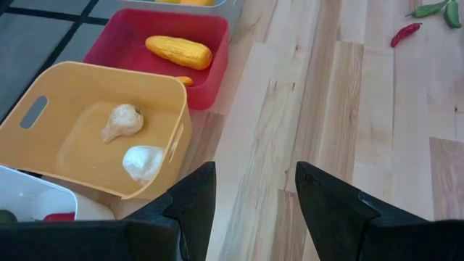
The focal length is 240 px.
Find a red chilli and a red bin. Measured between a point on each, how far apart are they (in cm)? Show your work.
Red chilli: at (405, 33), depth ≈ 36.5 cm
Red bin: at (156, 51), depth ≈ 37.7 cm
Offset across the image ≈ 39.6 cm
Depth offset = 37.7 - 36.5 = 1.2 cm
Total distance = √(offset across the image² + depth offset²) = √(39.6² + 1.2²) = 39.6 cm
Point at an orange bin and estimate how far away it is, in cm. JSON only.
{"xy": [95, 130], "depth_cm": 34.3}
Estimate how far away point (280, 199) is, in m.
0.283
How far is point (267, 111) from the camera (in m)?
0.336
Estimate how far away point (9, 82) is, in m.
1.544
